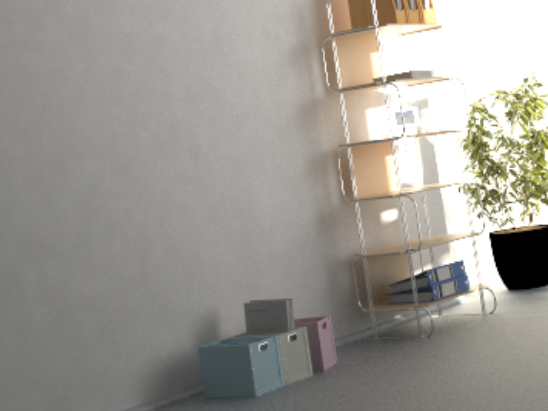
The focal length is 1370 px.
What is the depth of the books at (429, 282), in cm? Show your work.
Opposite edges: (390, 296), (466, 274)
Real span ≈ 36.5 cm
Span in the image = √((466 − 390)² + (296 − 274)²) = 79 px
Distance = focal length × real span ÷ span in the image = 1370 × 36.5 ÷ 79 = 633.0 cm
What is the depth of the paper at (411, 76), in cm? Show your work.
Opposite edges: (373, 78), (449, 77)
Real span ≈ 35.7 cm
Span in the image = √((449 − 373)² + (78 − 77)²) = 76 px
Distance = focal length × real span ÷ span in the image = 1370 × 35.7 ÷ 76 = 643.5 cm
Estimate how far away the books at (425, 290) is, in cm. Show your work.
Opposite edges: (389, 289), (468, 286)
Real span ≈ 36.2 cm
Span in the image = √((468 − 389)² + (289 − 286)²) = 79 px
Distance = focal length × real span ÷ span in the image = 1370 × 36.2 ÷ 79 = 627.8 cm
